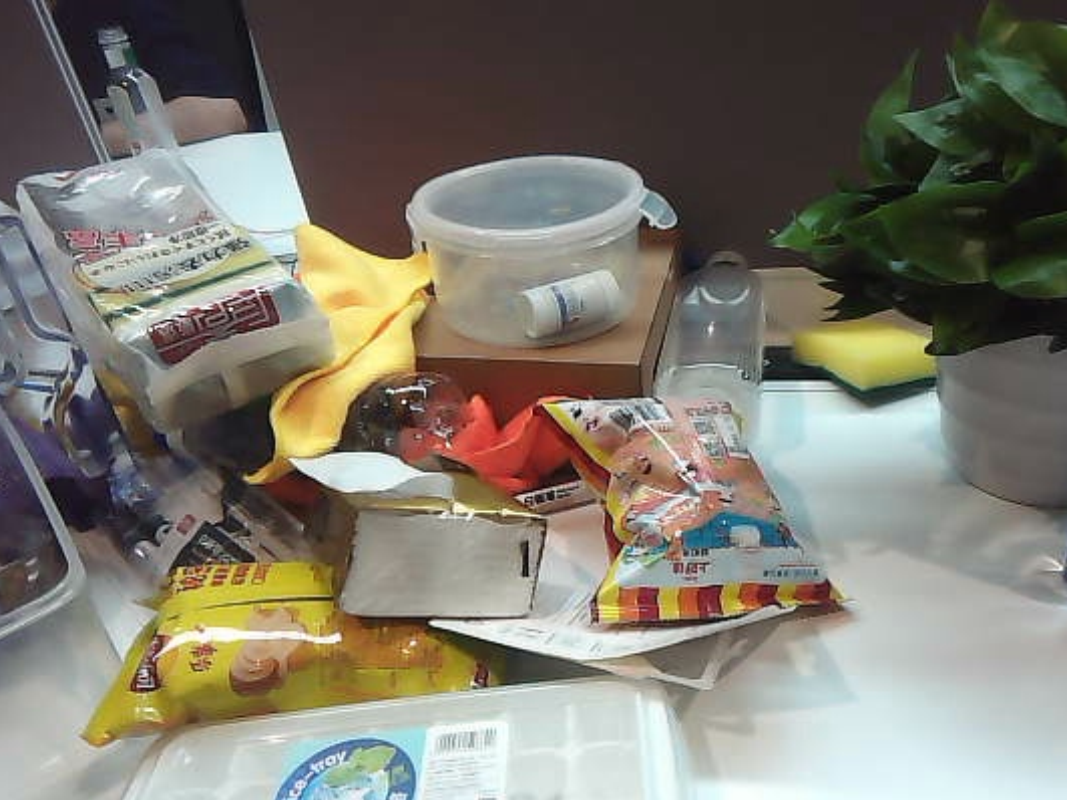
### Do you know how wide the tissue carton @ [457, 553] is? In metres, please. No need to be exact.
Roughly 0.06 metres.

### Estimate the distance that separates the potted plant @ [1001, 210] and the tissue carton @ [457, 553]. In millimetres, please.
Roughly 307 millimetres.

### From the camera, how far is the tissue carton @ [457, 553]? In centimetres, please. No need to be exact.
Roughly 46 centimetres.

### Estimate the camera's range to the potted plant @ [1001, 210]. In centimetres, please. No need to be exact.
Roughly 43 centimetres.

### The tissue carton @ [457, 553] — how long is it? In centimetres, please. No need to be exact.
Roughly 12 centimetres.

